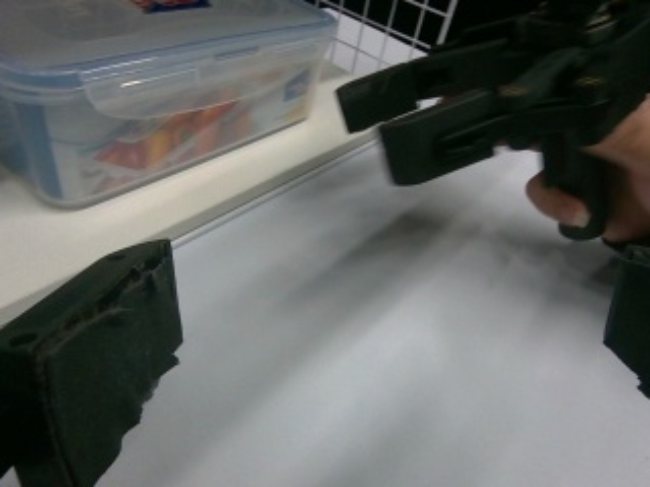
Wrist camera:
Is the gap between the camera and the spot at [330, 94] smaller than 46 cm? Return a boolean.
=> true
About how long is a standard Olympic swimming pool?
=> 50 metres
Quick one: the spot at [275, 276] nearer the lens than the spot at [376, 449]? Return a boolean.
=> false
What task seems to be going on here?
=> Someone seems to be moving a hand-held gripper over a bare white surface, though the exact task isn't clear.
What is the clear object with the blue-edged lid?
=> It is a plastic storage container with a snap-on lid.
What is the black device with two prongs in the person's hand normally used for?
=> It is normally used for gripping and picking up objects.
